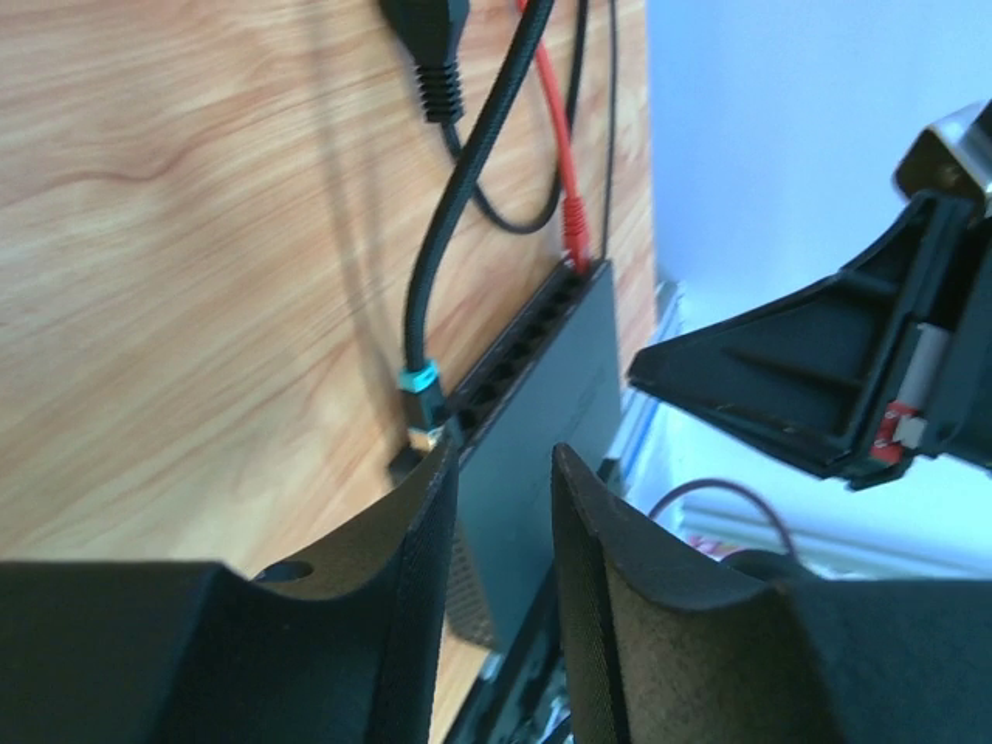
What is the fingertip distance to the red plug near column 574, row 233? Round it. Tell me briefly.
It measures 16 cm.
